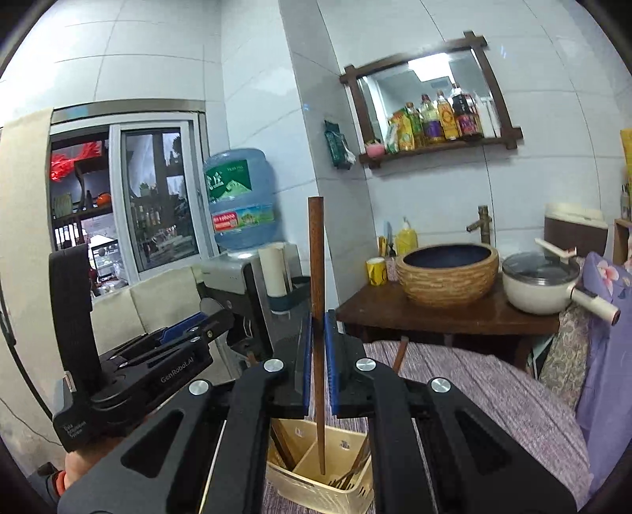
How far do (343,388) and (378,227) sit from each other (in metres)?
1.15

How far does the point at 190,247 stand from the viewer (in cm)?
100.2

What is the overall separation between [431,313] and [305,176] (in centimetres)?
64.6

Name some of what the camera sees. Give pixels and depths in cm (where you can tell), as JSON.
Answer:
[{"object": "caddy", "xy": [312, 484]}, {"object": "upright brown chopstick", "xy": [316, 245]}, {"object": "purple striped cloth", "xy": [494, 395], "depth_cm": 30.3}]

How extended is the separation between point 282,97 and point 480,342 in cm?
112.6

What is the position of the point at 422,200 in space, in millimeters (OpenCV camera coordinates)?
(476, -246, 1001)

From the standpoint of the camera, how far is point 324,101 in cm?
90.6

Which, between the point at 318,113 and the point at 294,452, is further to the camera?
the point at 318,113

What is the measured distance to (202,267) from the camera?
0.94m

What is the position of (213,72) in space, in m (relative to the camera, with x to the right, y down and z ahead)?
(-0.569, -1.005, 0.967)

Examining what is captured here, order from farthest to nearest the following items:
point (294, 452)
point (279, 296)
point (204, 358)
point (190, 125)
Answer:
1. point (190, 125)
2. point (279, 296)
3. point (294, 452)
4. point (204, 358)

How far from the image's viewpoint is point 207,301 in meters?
0.99

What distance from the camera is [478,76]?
0.65 meters

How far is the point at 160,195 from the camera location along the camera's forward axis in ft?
2.96

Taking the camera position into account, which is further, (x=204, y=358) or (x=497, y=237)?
(x=497, y=237)

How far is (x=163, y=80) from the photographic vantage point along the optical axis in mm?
760

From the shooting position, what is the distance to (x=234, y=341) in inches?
40.34

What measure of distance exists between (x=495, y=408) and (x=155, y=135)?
144.4cm
